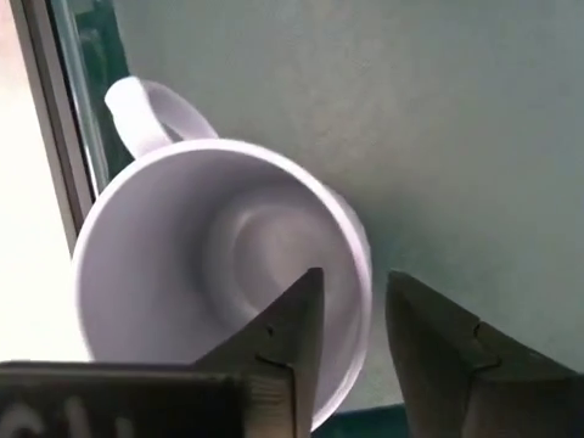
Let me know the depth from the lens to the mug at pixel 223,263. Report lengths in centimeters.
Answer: Approximately 17.3cm
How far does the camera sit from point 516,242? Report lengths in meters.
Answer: Approximately 0.173m
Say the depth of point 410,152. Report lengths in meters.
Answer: Approximately 0.183m
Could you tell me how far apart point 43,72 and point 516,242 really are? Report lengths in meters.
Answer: Approximately 0.246m
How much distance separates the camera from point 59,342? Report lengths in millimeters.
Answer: Approximately 225mm
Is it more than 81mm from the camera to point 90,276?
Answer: Yes
